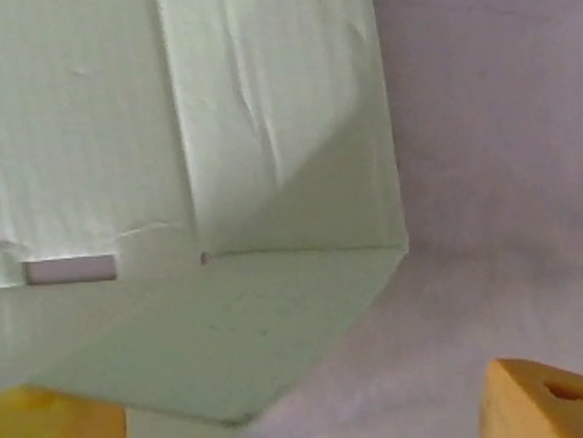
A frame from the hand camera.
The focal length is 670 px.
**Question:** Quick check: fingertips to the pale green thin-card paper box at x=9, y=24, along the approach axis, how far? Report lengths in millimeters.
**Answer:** About 52mm.

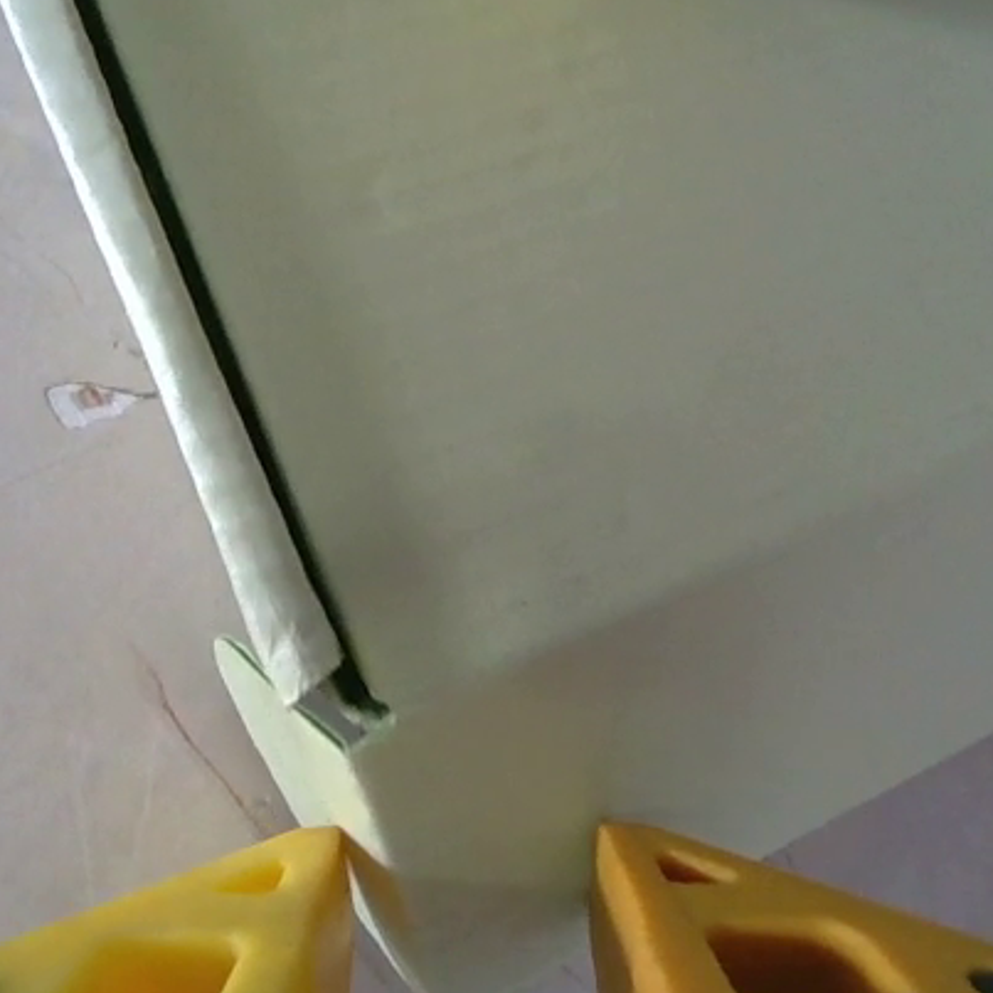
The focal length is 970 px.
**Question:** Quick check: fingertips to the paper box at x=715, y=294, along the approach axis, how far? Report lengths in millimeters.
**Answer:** About 13mm.

